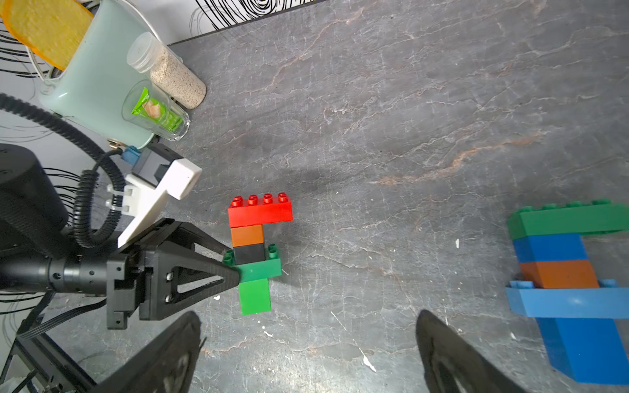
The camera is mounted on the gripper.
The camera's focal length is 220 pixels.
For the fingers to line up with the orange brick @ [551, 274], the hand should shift 0.193 m to the right.
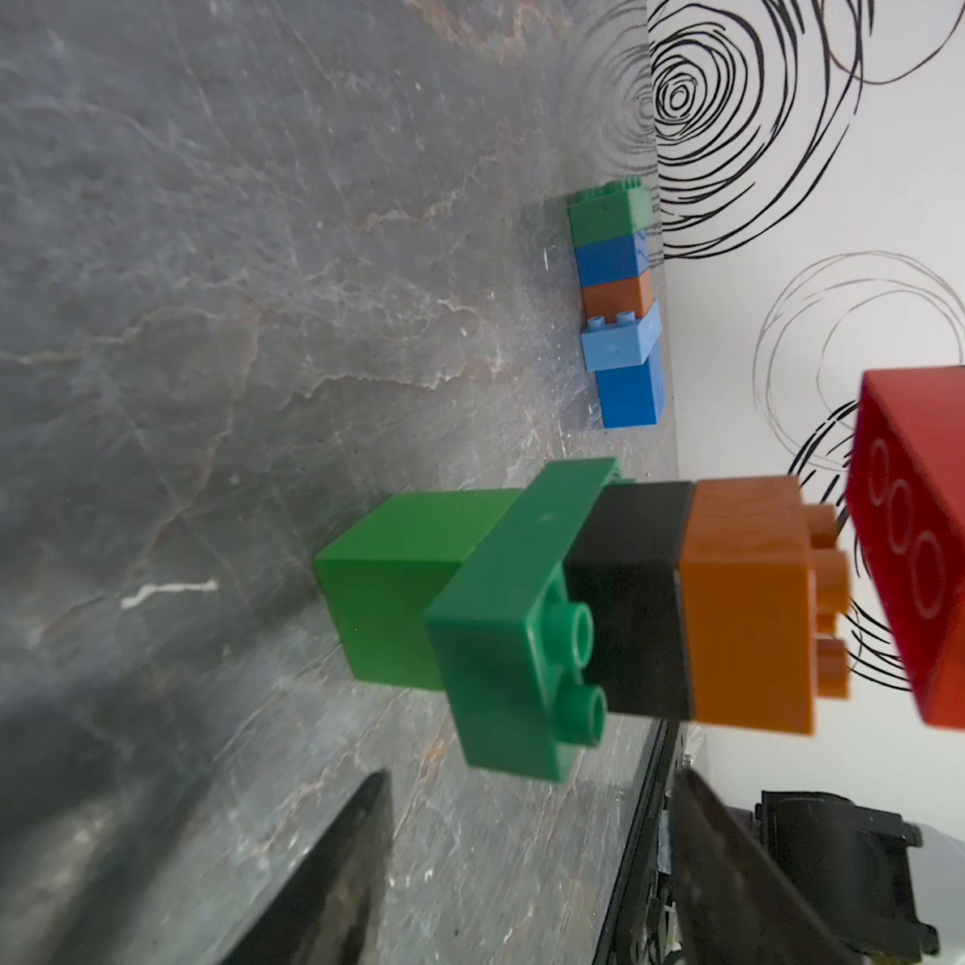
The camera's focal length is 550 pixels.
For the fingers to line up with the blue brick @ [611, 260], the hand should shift 0.044 m to the right.
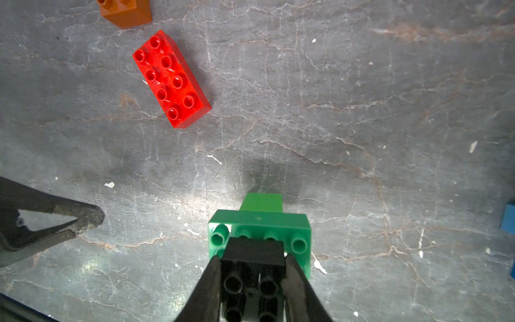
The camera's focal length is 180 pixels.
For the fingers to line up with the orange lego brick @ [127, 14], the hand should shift 0.101 m to the left.
